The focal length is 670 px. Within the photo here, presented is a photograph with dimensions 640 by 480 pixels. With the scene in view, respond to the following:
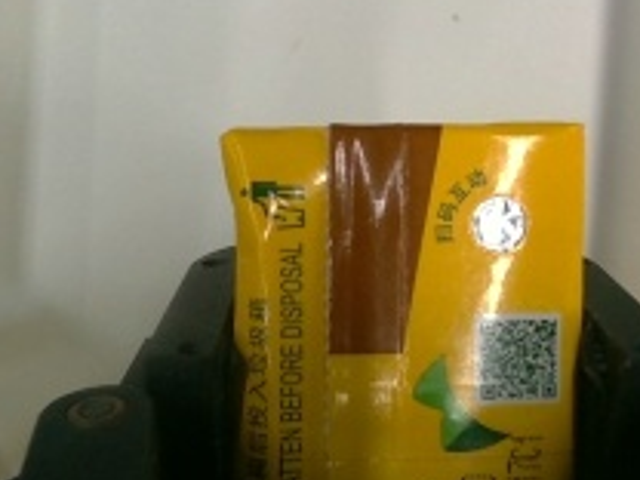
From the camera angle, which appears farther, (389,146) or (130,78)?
(130,78)

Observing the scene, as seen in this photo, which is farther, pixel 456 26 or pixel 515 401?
pixel 456 26

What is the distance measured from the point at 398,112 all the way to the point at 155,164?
0.240 ft

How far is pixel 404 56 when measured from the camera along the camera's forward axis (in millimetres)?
202

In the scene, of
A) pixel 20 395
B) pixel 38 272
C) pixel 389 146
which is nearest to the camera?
pixel 389 146

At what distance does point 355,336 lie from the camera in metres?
0.074

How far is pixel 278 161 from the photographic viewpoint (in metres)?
0.075

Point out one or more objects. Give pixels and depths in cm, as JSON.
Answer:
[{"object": "carton", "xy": [407, 370], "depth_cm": 7.3}]

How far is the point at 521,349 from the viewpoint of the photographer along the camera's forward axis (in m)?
0.074

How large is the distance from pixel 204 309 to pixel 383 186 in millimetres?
27

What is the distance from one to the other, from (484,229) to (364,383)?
2.2 cm

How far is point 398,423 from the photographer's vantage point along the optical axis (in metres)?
0.073

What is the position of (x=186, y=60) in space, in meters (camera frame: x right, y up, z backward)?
(-0.039, 0.052, -0.201)

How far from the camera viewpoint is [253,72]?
0.201m

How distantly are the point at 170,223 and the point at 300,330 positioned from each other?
5.17 inches

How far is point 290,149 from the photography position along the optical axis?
7.5cm

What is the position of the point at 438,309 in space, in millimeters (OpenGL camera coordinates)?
(13, -8, -74)

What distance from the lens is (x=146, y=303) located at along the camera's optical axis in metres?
0.197
